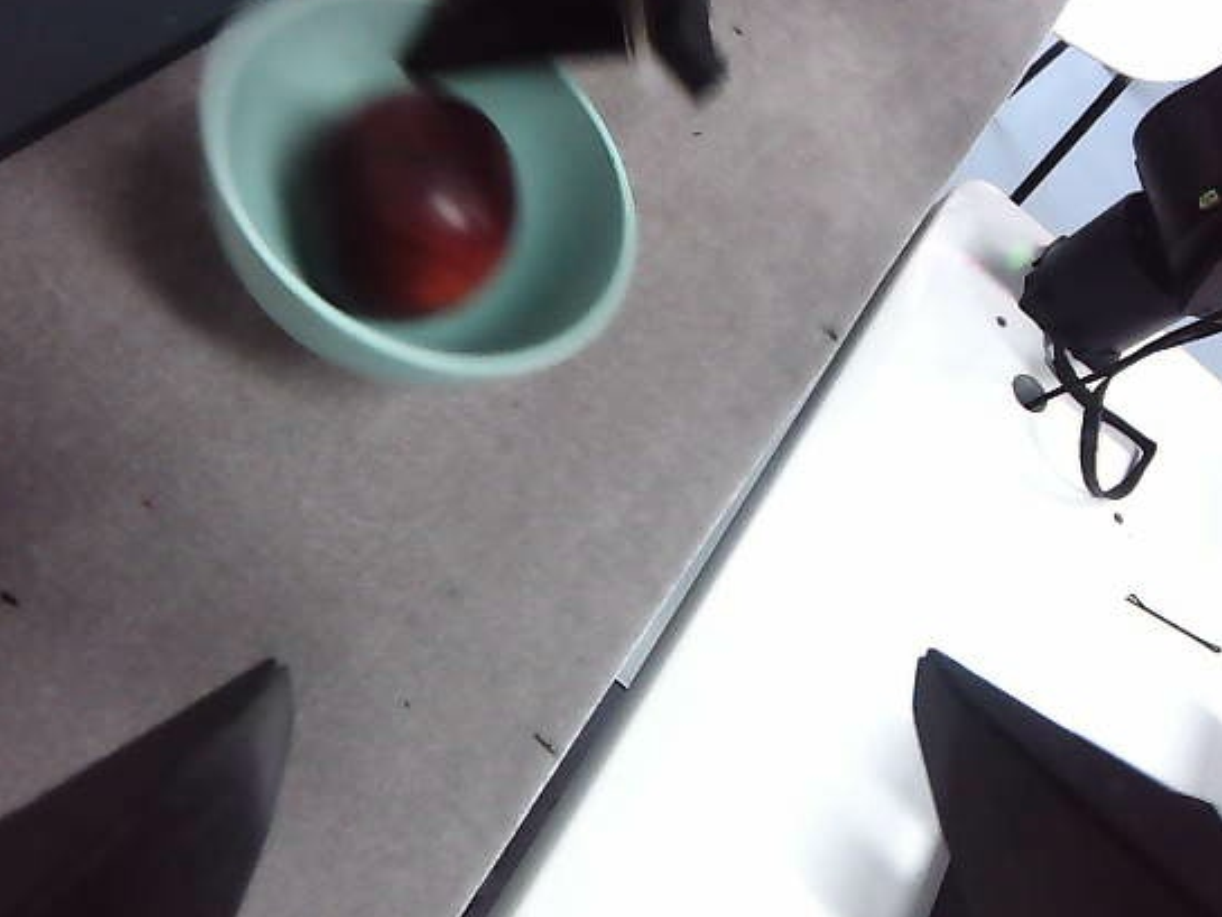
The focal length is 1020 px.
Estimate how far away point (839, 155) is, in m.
0.487
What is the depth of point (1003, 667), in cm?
41.4
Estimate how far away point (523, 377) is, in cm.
36.9
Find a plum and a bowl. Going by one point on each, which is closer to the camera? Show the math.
Plum: pixel (415, 202), depth ≈ 30.1 cm
Bowl: pixel (570, 281), depth ≈ 34.3 cm
Compare the depths: 30.1 < 34.3
Closer to the camera: plum
